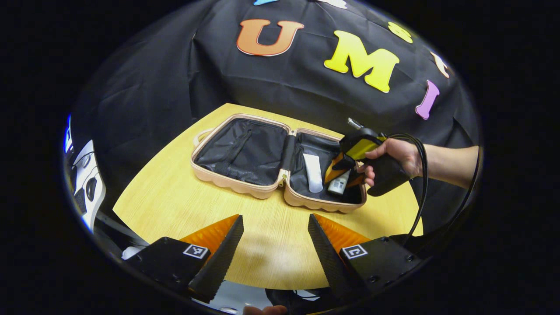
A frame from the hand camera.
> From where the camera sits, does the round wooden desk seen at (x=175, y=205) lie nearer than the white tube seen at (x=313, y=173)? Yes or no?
Yes.
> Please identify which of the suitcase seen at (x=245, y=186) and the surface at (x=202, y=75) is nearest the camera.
suitcase seen at (x=245, y=186)
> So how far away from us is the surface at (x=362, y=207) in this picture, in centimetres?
34.6
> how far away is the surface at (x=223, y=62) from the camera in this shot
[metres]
0.472
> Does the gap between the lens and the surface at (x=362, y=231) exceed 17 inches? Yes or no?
No.
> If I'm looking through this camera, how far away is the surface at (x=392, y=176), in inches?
7.0
